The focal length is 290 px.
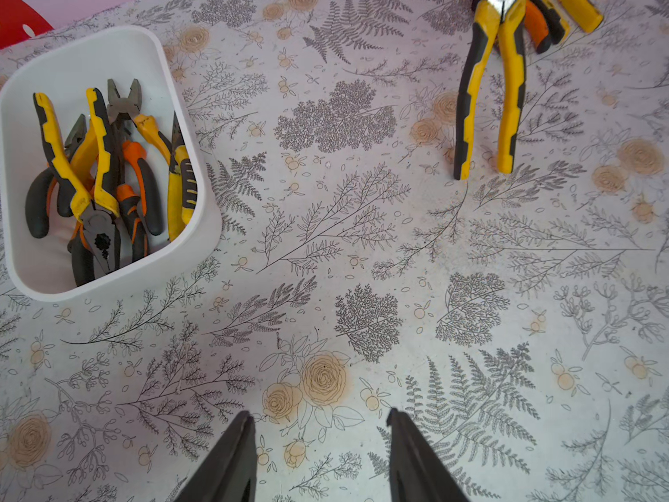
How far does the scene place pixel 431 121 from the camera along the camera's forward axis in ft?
0.96

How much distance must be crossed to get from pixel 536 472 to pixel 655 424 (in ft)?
0.31

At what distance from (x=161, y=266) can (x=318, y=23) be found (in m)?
0.30

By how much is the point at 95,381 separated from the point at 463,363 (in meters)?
0.31

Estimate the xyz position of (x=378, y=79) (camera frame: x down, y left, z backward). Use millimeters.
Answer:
(-169, -46, -311)

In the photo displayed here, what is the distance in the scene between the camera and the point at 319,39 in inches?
13.07

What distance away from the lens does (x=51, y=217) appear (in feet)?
0.84

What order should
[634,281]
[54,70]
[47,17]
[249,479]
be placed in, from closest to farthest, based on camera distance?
[249,479], [634,281], [54,70], [47,17]

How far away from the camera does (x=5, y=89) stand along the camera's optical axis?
267 mm

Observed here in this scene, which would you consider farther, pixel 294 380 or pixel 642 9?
pixel 642 9

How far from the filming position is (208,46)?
339 mm

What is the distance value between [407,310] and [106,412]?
0.862 ft

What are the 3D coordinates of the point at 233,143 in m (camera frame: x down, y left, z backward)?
(-0.103, 0.105, -0.298)

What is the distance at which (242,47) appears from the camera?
335 millimetres

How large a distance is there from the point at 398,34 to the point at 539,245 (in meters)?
0.26

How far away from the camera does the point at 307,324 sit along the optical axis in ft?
0.81

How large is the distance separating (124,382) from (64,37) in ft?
1.42

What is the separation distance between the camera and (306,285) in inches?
10.08

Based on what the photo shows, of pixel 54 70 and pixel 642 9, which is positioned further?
pixel 642 9

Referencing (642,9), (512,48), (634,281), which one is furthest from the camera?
(642,9)

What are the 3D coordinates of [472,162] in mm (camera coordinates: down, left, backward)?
(-79, -131, -280)

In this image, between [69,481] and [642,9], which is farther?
[642,9]

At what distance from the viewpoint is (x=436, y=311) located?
0.24 m
